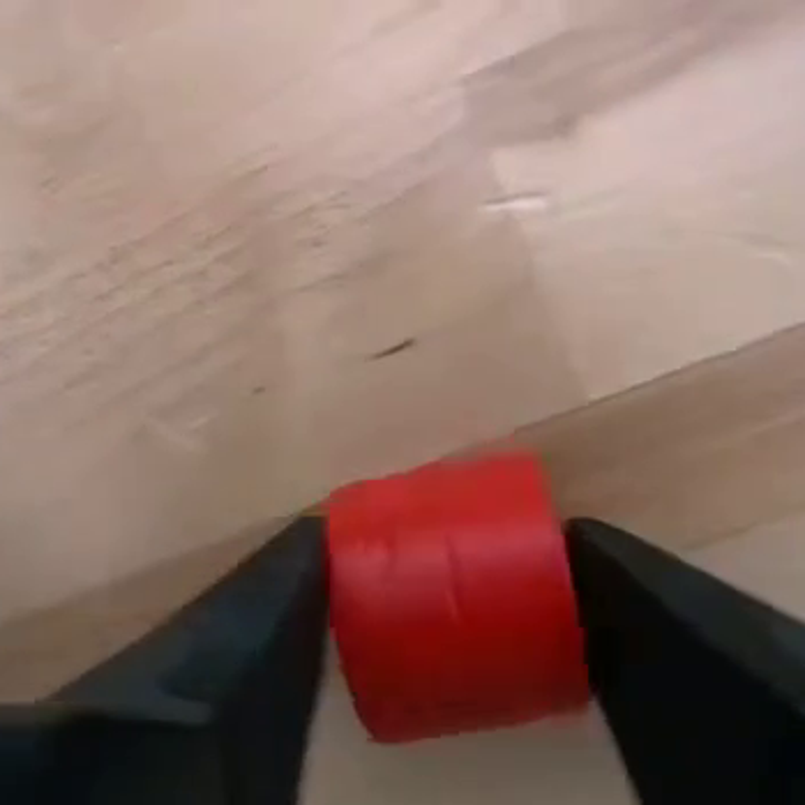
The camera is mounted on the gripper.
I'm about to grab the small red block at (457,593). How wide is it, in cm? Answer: Something like 3.0 centimeters.
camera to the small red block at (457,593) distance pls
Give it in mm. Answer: Around 92 millimeters.
